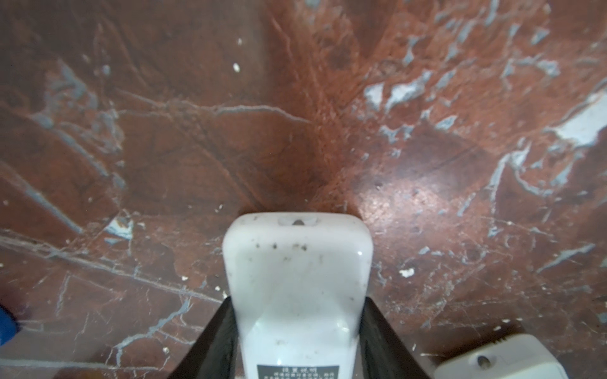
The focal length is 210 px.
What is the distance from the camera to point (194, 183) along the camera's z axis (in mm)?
79

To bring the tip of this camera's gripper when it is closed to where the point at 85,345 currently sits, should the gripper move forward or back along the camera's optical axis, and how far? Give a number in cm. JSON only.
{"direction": "forward", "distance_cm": 2.7}

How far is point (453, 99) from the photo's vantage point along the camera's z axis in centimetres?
6.6

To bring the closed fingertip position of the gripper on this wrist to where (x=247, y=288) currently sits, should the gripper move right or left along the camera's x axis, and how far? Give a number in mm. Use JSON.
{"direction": "left", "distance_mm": 19}

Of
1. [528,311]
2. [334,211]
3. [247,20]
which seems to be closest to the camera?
[247,20]

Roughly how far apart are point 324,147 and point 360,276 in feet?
0.146

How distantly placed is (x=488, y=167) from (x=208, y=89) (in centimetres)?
9.8

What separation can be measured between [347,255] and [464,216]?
2.00 inches

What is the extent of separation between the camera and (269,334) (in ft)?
0.279

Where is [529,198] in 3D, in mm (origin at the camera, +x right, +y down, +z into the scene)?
(85, 3, 80)

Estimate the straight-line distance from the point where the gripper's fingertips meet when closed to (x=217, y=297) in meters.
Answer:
0.042

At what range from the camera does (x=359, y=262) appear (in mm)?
73

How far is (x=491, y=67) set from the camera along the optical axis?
2.45 inches

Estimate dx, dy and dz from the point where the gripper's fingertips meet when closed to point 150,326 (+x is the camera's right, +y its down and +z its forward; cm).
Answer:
(-8.1, 1.8, 1.9)

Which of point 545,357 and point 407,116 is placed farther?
point 545,357

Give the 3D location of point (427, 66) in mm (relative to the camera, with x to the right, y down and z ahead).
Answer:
(37, -34, 62)

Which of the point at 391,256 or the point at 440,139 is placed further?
the point at 391,256

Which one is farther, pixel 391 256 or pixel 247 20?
pixel 391 256

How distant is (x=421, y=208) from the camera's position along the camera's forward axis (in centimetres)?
8.2

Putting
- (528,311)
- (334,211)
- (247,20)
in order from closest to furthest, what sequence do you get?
(247,20) → (334,211) → (528,311)

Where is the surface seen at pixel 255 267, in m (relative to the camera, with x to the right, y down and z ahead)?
(-0.016, 0.025, 0.073)

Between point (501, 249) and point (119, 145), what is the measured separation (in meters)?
0.153

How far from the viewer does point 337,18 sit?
0.191 feet

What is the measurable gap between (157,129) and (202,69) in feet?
0.081

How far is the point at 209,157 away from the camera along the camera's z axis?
75mm

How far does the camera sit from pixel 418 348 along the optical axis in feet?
0.387

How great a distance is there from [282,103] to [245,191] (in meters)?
0.033
